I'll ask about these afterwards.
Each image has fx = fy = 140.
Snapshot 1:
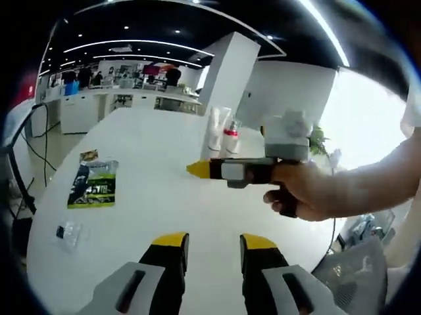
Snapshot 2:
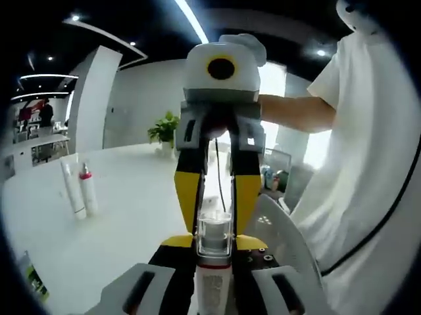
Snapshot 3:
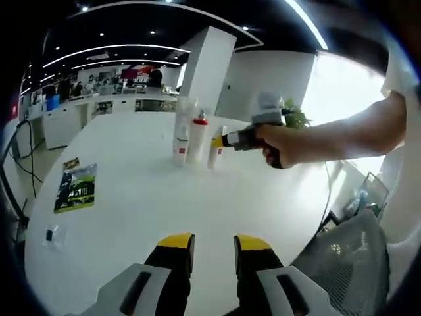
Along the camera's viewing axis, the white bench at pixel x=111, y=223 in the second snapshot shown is eleven inches out.
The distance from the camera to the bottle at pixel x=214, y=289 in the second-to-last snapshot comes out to four inches.
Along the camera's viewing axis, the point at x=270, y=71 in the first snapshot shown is ninety-nine inches out.
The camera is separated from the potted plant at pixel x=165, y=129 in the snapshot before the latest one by forty inches.
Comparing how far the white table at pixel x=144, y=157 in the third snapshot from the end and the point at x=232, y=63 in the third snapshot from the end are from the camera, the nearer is the white table at pixel x=144, y=157 in the third snapshot from the end.
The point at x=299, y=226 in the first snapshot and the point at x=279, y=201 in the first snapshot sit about eight inches from each other.
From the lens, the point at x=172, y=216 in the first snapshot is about ten inches away.
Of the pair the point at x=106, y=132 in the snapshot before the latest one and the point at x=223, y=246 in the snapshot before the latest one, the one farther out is the point at x=106, y=132 in the snapshot before the latest one.
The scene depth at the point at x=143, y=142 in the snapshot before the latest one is one hundred one inches.
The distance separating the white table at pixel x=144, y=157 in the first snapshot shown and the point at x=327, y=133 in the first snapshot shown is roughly one hundred one inches.
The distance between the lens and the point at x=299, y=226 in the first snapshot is thirteen inches.
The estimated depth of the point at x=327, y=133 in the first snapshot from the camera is sixty-seven inches.
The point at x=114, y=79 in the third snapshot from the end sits one hundred nineteen inches from the camera.
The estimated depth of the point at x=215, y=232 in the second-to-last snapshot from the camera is four inches.
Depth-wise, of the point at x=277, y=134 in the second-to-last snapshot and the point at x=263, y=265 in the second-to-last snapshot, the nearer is the point at x=263, y=265 in the second-to-last snapshot.
